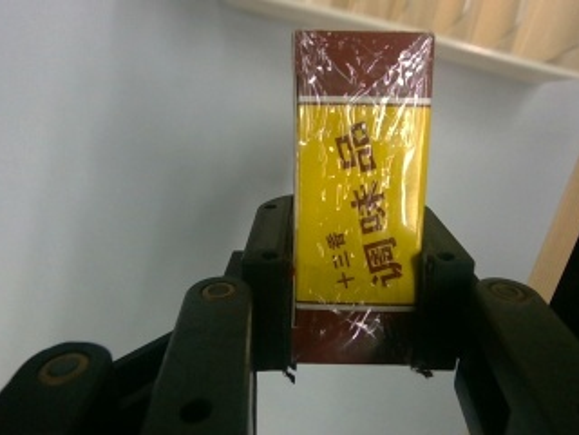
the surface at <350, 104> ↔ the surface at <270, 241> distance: 34 mm
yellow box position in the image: <362, 194>
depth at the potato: can't see any potato
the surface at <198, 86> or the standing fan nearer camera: not in the image
